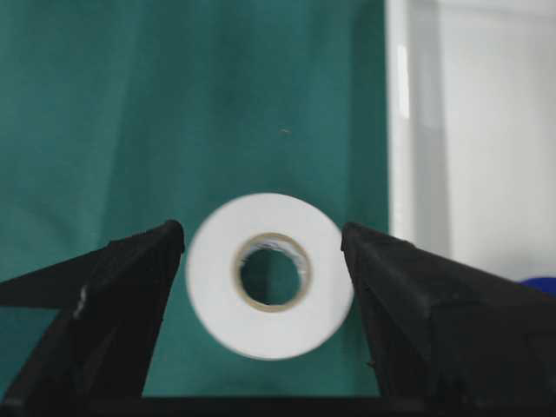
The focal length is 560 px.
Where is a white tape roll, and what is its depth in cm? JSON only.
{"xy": [279, 221], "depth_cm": 26.4}
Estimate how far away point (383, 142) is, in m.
0.301
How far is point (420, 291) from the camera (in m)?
0.098
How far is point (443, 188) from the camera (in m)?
0.292
